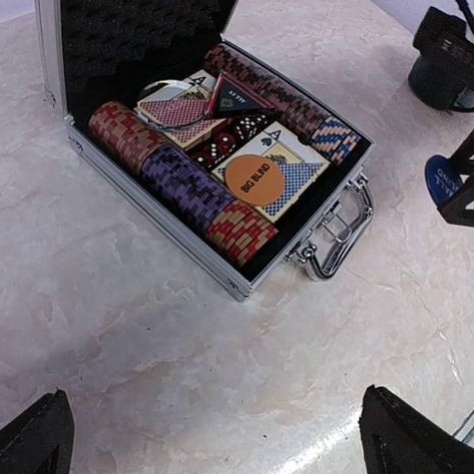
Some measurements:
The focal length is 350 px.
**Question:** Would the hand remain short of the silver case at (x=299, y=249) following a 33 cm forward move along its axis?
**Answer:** no

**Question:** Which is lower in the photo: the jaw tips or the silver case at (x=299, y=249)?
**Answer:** the jaw tips

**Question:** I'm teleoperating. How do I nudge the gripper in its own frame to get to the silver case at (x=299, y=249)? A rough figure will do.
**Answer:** 0.07 m to the right / 0.03 m down / 0.16 m forward

